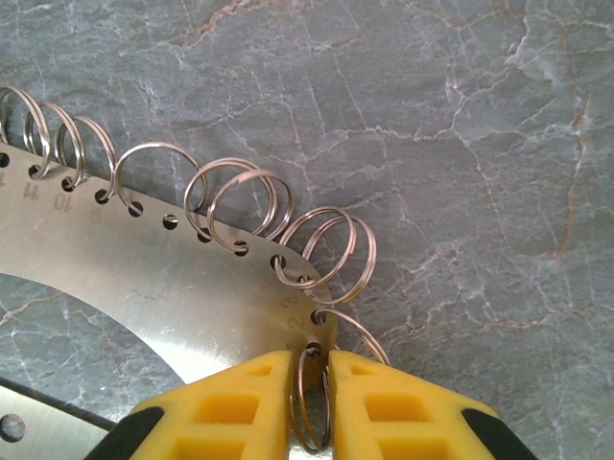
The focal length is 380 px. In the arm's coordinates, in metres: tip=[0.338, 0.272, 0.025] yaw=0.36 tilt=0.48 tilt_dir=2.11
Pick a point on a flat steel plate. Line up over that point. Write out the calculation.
Flat steel plate: at (144, 287)
Where the gripper would land: (313, 362)
Gap right in the picture ≈ -0.046 m
Gap up in the picture ≈ 0.019 m
Picture right, in the arm's axes = (cos(yaw), sin(yaw)) = (cos(0.36), sin(0.36)) = (0.936, 0.352)
Picture up, in the arm's axes = (-sin(yaw), cos(yaw)) = (-0.352, 0.936)
Move = gap right × picture right + gap up × picture up = -0.046 × (0.936, 0.352) + 0.019 × (-0.352, 0.936) = (-0.050, 0.002) m
New position = tip + move = (0.338, 0.272) + (-0.050, 0.002) = (0.288, 0.274) m
Length of the move = √((-0.050)² + 0.002²) = 0.050 m
Already lined up (within 0.02 m)? 0.050 ≥ 0.02, so no
